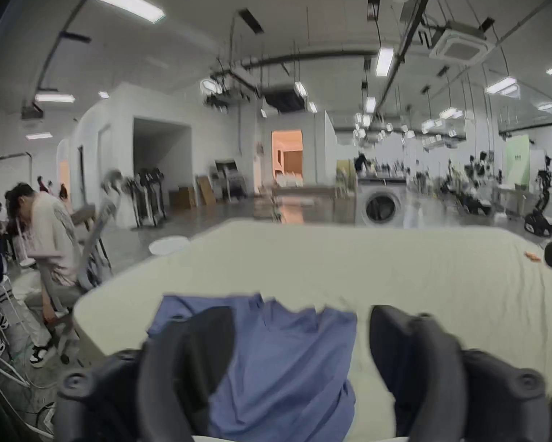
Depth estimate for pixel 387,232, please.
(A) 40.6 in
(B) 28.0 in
A
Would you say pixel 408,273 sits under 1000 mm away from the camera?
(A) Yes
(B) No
A
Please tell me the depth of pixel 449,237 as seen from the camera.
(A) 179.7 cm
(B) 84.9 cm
B
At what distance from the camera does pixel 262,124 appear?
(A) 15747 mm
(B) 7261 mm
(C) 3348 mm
B
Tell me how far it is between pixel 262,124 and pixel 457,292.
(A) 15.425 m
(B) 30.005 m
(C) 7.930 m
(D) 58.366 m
C
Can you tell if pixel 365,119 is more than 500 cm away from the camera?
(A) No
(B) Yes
B
